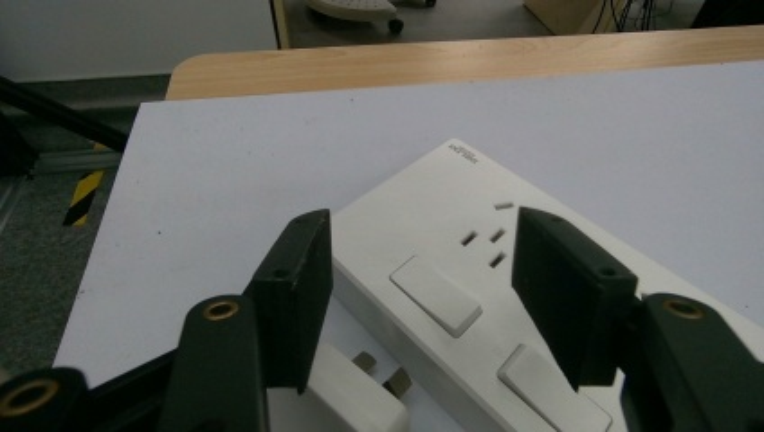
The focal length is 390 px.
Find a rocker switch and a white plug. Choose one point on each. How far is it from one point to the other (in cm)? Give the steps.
Rocker switch: pixel (436, 294), depth ≈ 12.7 cm
White plug: pixel (355, 396), depth ≈ 9.7 cm
Difference in the image plane ≈ 3.1 cm
Depth difference = 12.7 − 9.7 = 3.0 cm
Total distance = √(difference in the image plane² + depth difference²) = √(3.1² + 3.0²) = 4.3 cm
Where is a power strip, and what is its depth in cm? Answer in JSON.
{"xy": [469, 270], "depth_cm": 13.5}
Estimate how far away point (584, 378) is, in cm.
7.5
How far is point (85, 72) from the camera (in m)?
1.208
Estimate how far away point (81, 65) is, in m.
1.189
